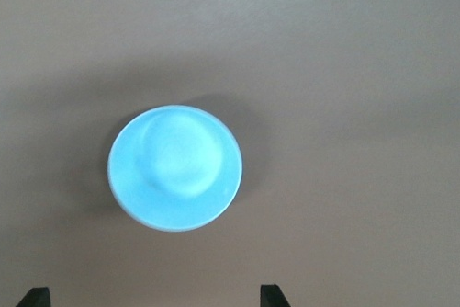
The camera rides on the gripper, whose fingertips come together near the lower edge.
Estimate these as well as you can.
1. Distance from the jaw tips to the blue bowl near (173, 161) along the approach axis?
8.1 inches
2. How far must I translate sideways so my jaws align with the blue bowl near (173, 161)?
Right 0.3 inches
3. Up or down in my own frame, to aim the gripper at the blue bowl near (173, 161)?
Up
